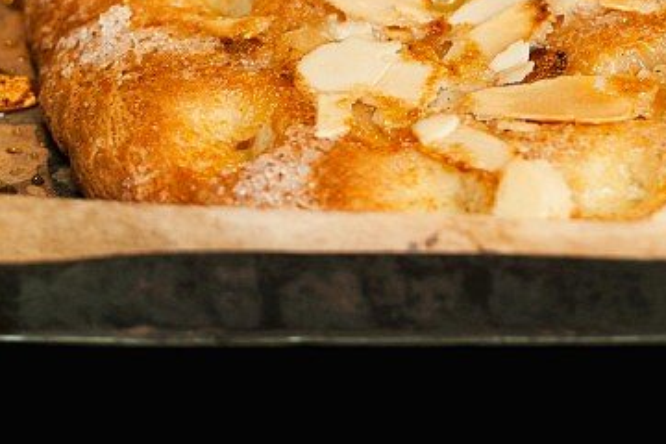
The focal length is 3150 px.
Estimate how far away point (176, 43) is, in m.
0.392
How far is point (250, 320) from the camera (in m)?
0.352
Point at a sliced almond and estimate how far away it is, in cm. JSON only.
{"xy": [552, 102], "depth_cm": 37.7}
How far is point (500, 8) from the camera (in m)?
0.392
